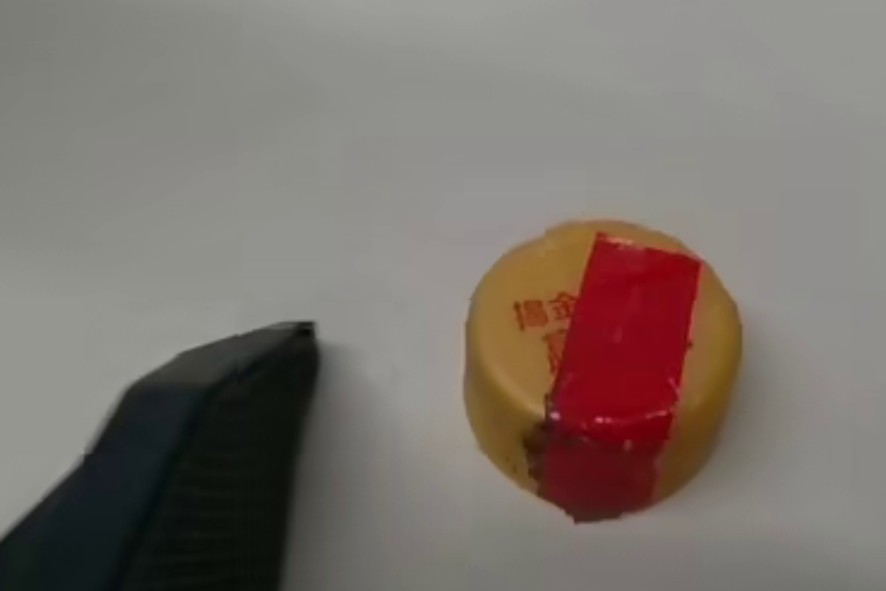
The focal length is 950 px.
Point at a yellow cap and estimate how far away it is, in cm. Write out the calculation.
Pixel: (601, 332)
Edges: (550, 500), (640, 229)
Span in pixels = sqrt((640 - 550)^2 + (500 - 229)^2) = 286 px
Actual span ≈ 2.9 cm
Depth = focal length * actual span / span in pixels = 950 * 2.9 / 286 = 9.6 cm
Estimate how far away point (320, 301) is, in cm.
11.4
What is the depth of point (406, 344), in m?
0.11
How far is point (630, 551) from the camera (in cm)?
9.8
